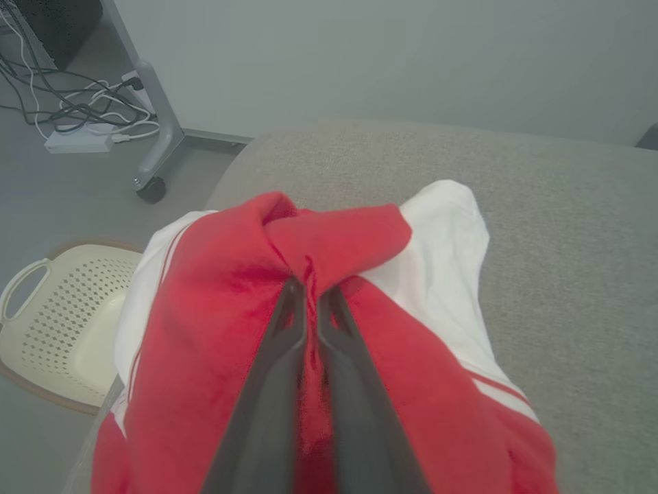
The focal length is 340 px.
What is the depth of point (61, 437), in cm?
53.5
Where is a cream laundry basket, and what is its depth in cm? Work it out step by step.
Position in the image: (51, 342)
Opposite edges: (43, 397), (76, 243)
Size in pixels = sqrt((76 - 43)**2 + (397 - 243)**2) = 157 px
Actual size ~ 23.8 cm
Distance = focal length * actual size / size in pixels = 340 * 23.8 / 157 = 51.5 cm
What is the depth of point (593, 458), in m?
0.164
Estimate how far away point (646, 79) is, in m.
0.458
